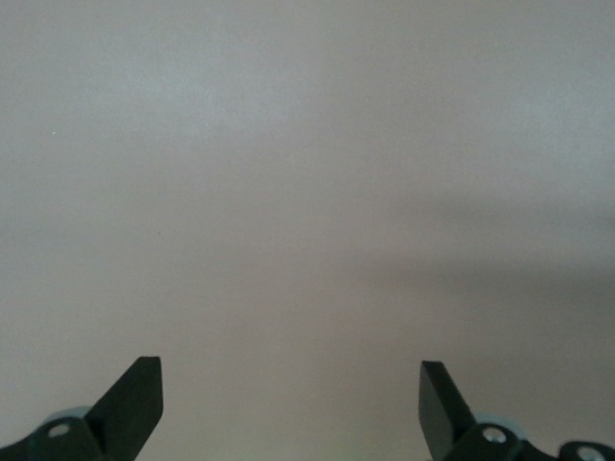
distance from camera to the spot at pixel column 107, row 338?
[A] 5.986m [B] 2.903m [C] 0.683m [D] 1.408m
C
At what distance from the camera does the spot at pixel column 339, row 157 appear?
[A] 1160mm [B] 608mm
B
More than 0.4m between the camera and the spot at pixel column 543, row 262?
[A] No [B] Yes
B
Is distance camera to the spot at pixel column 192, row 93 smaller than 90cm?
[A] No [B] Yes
B
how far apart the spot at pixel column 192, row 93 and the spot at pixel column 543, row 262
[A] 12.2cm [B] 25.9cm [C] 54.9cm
C
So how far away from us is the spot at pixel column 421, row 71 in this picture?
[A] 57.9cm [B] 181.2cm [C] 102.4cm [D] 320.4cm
A
